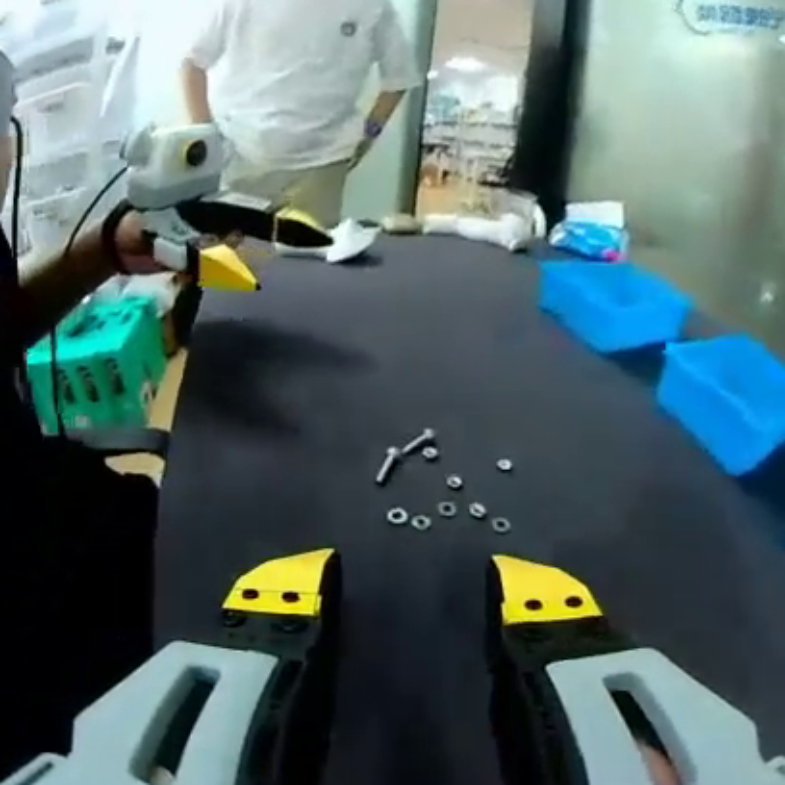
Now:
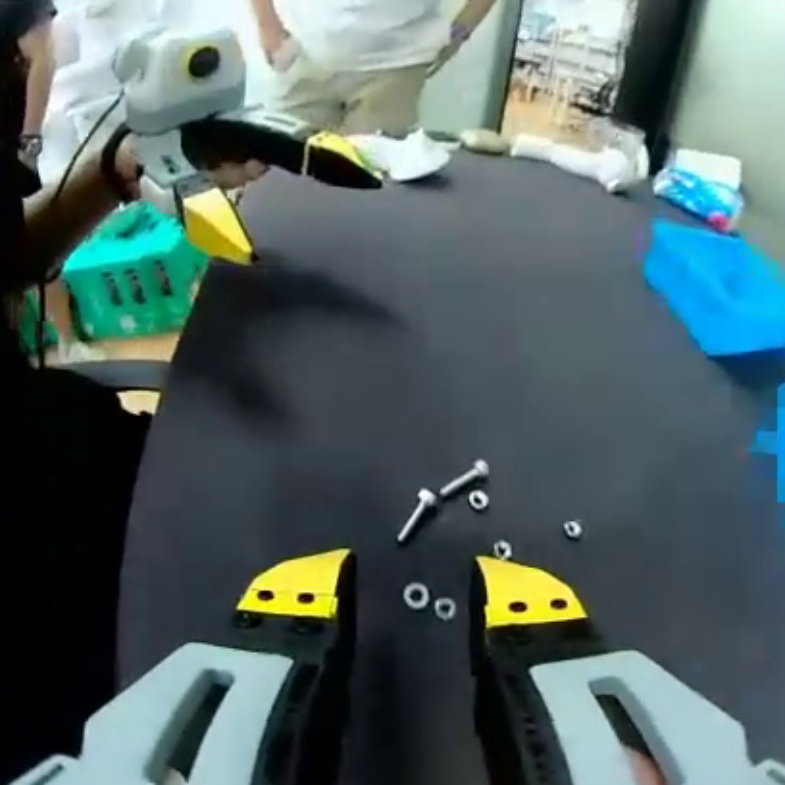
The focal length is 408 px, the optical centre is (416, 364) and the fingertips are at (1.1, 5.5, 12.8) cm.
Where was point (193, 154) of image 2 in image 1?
[193, 223]
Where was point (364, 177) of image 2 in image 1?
[324, 239]
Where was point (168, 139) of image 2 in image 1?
[166, 214]
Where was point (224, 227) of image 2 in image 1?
[235, 267]
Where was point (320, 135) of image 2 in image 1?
[284, 210]
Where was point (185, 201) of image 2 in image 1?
[201, 251]
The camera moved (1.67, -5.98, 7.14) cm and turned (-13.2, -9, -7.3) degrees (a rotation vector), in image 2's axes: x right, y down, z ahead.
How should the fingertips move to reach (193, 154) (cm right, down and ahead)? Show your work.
In image 1: (193, 223)
Lens distortion: too large to triangulate
Estimated depth ≈ 21.5 cm
Right of the camera ≈ -14.8 cm
Down from the camera ≈ -14.0 cm
From the fingertips = (right, down, depth) - fingertips = (-14.8, -14.0, 21.5) - (1.1, 5.5, 12.8) = (-15.9, -19.5, 8.7) cm
Between the fingers? no
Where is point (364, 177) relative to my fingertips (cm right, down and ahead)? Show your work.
In image 1: (324, 239)
Lens distortion: too large to triangulate
Estimated depth ≈ 22.6 cm
Right of the camera ≈ -3.1 cm
Down from the camera ≈ -11.2 cm
From the fingertips = (right, down, depth) - fingertips = (-3.1, -11.2, 22.6) - (1.1, 5.5, 12.8) = (-4.2, -16.7, 9.8) cm
Between the fingers? no
